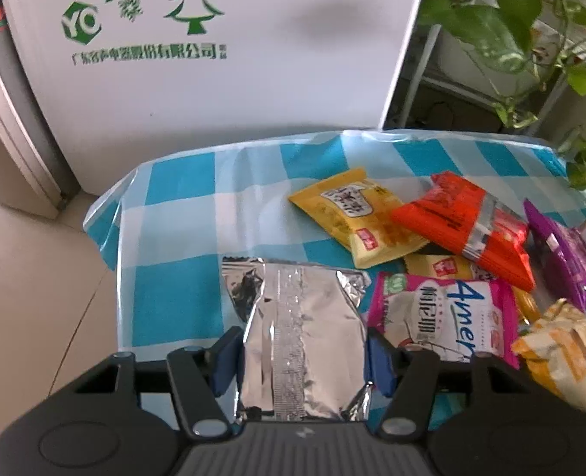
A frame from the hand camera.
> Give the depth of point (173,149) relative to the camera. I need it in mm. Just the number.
383
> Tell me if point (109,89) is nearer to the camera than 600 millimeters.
yes
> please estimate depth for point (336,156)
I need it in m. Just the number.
0.262
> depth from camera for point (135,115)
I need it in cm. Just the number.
34.9
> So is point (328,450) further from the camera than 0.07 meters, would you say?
no
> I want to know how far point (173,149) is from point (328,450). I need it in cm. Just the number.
39.9
